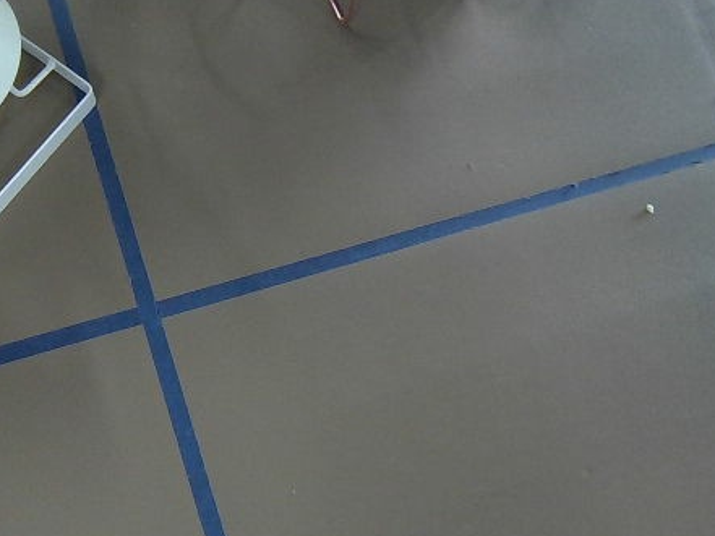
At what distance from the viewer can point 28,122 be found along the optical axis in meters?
0.424

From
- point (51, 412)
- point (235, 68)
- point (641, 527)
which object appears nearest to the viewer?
point (51, 412)

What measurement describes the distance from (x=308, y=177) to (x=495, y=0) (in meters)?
0.177

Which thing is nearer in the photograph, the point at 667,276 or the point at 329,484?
the point at 329,484

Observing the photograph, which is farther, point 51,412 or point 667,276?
point 667,276

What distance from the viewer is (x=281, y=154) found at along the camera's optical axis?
0.446 meters

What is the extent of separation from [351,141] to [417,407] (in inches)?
6.39

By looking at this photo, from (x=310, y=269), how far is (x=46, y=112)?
173 mm

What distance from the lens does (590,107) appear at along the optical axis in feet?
1.610

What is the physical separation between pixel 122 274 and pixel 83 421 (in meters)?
0.081

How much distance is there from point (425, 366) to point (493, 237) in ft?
0.297

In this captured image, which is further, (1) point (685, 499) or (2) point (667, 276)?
(2) point (667, 276)

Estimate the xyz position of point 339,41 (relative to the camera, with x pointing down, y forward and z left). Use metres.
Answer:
(-0.140, 0.472, 0.011)

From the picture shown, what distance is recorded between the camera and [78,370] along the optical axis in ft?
1.290

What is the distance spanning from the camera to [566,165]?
477 mm

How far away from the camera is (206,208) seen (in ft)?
1.408

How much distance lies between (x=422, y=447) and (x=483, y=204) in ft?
0.495

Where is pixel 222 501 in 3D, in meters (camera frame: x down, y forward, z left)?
(0.122, 0.388, 0.070)

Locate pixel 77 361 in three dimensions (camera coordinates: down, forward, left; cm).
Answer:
(5.0, 39.4, 14.8)

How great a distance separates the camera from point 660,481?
431mm

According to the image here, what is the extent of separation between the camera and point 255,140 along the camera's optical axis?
17.54 inches

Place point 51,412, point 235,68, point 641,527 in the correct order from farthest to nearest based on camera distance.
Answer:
1. point 235,68
2. point 641,527
3. point 51,412

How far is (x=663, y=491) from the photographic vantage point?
1.409 feet
